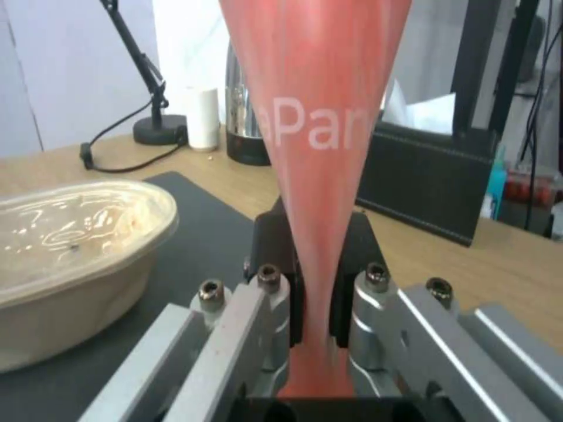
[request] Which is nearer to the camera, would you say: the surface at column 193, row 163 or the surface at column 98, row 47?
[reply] I'd say the surface at column 193, row 163.
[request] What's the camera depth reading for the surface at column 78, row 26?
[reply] Roughly 85.7 centimeters from the viewpoint.
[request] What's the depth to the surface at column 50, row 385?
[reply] Around 17.3 centimeters.
